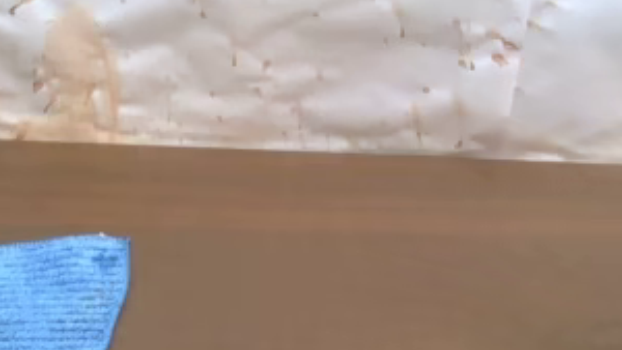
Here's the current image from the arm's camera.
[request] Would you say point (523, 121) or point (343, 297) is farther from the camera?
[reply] Point (523, 121)
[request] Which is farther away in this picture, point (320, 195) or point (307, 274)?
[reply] Point (320, 195)
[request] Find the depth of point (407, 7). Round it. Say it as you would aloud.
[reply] Sixty centimetres
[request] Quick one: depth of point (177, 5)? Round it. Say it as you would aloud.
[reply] Fifty-eight centimetres
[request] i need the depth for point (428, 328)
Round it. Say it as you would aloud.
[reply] Forty centimetres
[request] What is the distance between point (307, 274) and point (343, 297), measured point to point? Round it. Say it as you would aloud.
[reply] Three centimetres
